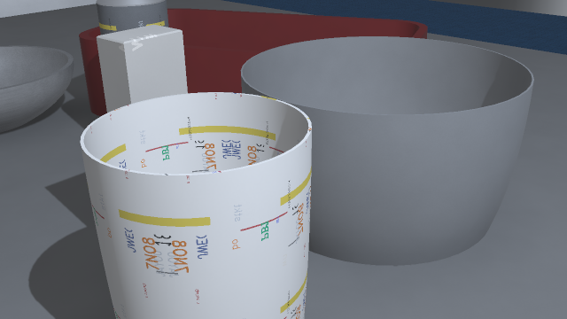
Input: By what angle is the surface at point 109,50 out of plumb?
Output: about 0°
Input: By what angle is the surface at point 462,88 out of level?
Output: about 86°
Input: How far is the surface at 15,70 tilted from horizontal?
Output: about 54°
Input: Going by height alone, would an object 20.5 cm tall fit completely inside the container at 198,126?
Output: no
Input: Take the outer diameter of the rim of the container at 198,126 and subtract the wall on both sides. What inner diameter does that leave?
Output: about 9.2 cm
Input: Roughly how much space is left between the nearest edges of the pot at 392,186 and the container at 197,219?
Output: about 3.7 cm
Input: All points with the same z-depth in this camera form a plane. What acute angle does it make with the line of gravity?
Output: about 24°
